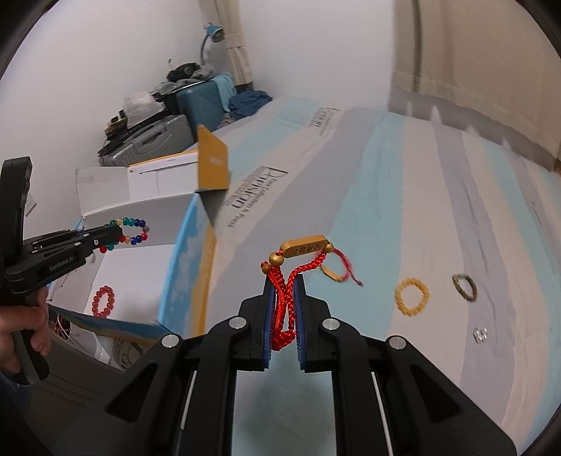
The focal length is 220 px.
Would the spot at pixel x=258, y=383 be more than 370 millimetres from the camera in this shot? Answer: no
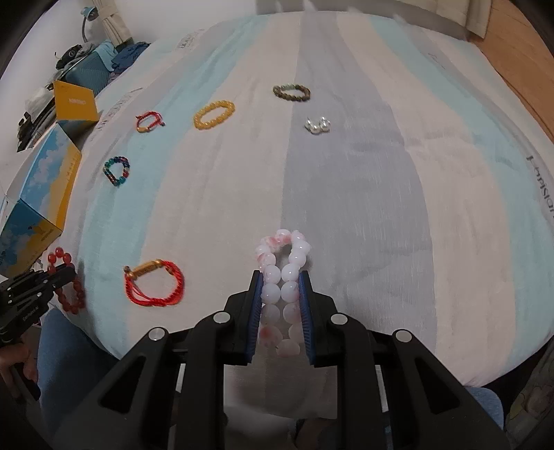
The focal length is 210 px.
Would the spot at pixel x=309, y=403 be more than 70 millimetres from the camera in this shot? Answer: yes
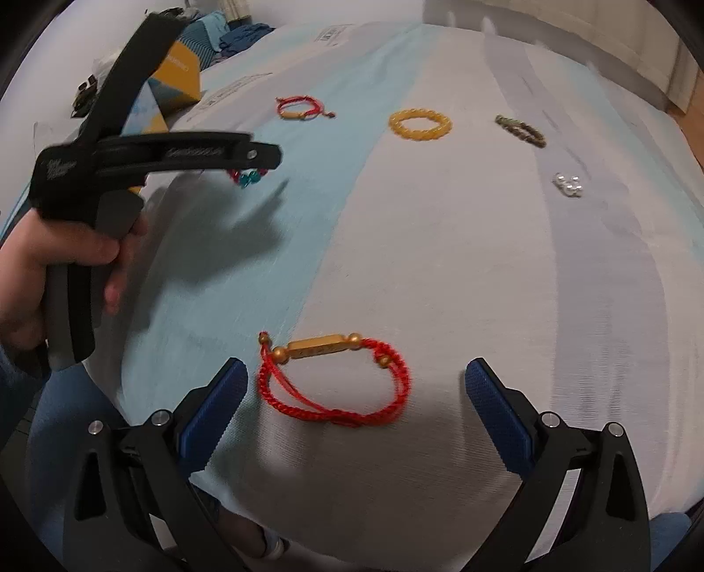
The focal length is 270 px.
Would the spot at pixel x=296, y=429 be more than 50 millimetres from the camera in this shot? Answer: yes
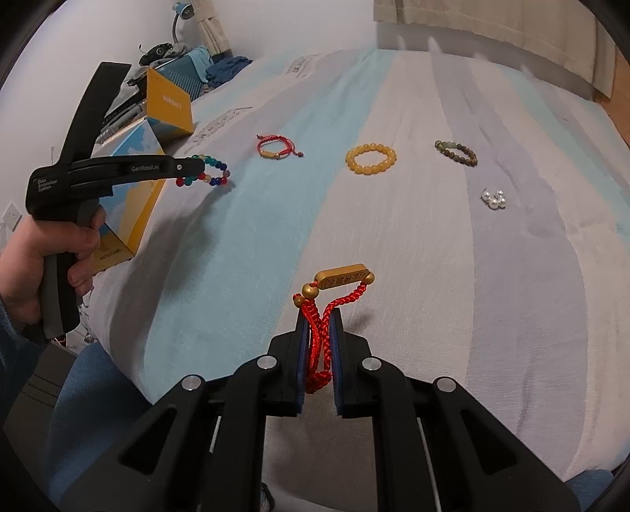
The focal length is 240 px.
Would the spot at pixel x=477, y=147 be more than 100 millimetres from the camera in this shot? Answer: yes
